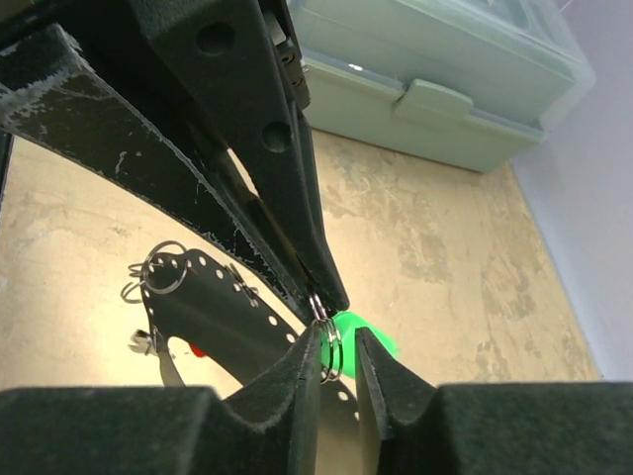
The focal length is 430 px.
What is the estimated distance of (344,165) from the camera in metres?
0.576

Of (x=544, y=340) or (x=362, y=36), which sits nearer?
(x=362, y=36)

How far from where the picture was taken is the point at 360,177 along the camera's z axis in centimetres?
57.6

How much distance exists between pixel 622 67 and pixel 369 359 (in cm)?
73.5

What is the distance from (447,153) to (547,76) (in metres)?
0.163

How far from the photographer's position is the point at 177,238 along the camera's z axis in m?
0.433

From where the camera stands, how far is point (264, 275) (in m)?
0.142

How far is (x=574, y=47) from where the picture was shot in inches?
21.49

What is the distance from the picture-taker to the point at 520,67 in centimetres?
51.1

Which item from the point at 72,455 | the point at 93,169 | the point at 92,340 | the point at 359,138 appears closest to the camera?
the point at 72,455

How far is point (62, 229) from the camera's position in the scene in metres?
0.395

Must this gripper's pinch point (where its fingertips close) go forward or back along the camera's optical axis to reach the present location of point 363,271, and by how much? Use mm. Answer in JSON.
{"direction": "forward", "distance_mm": 355}

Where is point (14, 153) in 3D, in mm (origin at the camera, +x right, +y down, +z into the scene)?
(-277, -77, 411)

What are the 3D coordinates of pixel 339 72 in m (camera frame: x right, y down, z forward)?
(0.027, -0.185, 0.482)

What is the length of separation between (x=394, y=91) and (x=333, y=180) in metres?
0.131

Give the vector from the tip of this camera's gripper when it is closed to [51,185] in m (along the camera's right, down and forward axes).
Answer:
(-0.251, -0.076, 0.262)

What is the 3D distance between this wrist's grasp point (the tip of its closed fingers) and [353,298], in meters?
0.336

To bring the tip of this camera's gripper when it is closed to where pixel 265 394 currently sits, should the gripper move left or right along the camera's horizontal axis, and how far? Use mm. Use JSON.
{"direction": "left", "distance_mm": 17}

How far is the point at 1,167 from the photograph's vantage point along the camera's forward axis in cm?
39.6

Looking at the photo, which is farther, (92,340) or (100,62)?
(92,340)

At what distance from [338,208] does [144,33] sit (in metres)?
0.458

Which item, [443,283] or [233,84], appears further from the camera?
[443,283]

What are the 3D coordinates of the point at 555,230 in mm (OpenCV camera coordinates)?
(398, -13, 688)

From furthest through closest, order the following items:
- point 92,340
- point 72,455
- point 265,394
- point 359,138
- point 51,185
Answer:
point 359,138 > point 51,185 > point 92,340 > point 265,394 > point 72,455

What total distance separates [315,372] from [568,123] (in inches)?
29.49

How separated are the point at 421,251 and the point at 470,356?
0.143m

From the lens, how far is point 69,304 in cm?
36.8
